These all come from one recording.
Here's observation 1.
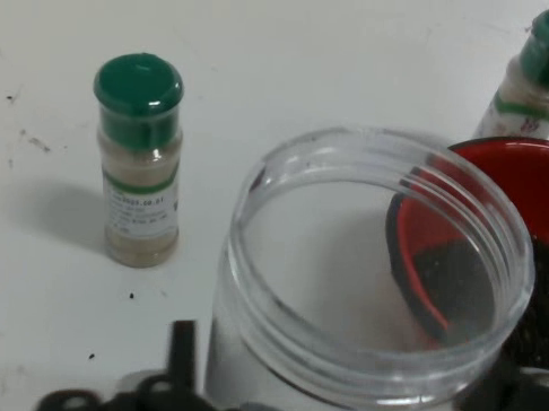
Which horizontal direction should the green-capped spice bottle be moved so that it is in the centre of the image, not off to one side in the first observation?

right

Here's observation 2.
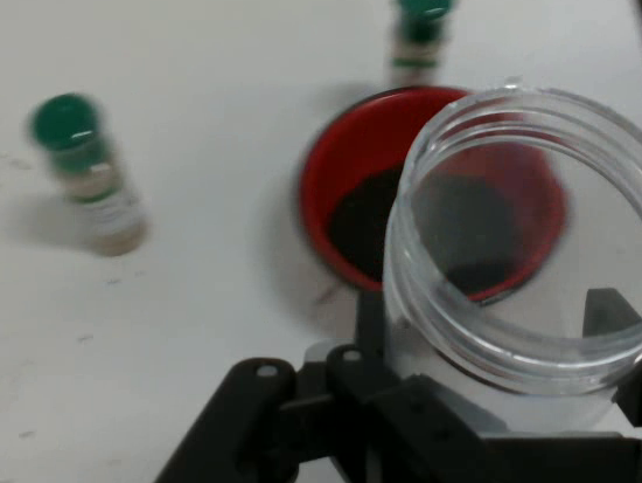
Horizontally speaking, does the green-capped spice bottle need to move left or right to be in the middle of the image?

right

